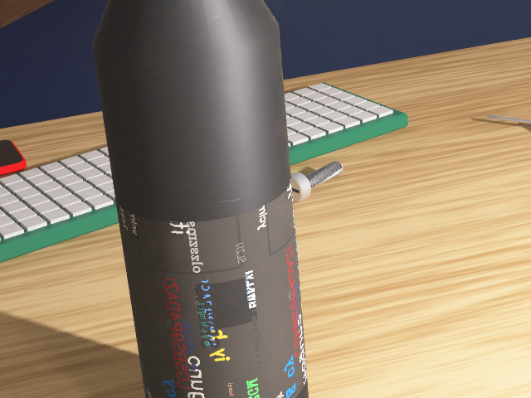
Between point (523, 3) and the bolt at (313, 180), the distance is 3.442 metres.
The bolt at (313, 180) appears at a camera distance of 0.908 metres.
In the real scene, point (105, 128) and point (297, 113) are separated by 0.520 metres, point to point.
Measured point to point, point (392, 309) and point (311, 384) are 0.098 metres apart.
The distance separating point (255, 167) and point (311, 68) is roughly 3.170 metres.
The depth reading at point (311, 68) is 3.662 metres.
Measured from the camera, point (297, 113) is 1.043 metres away.
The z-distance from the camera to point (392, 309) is 0.738 metres.
